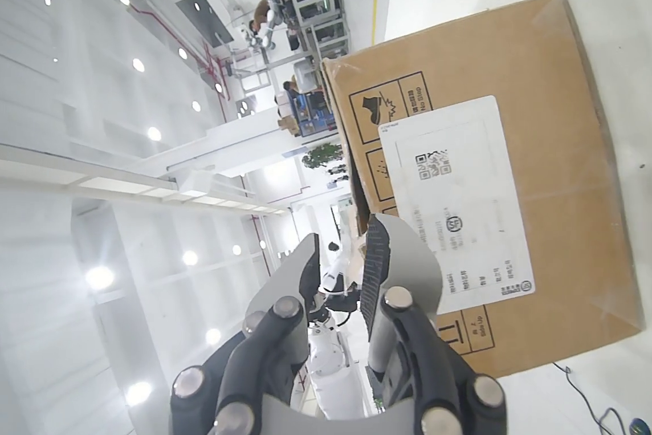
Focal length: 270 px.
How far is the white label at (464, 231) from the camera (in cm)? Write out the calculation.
Actual size ≈ 12.4 cm
Edges: (436, 110), (482, 303)
Apparent size = √((482 − 436)² + (303 − 110)²) = 198 px
Distance from the camera = focal length × actual size / apparent size = 270 × 12.4 / 198 = 16.9 cm
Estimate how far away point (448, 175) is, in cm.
16.5
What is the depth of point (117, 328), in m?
3.36
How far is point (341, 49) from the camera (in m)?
4.80
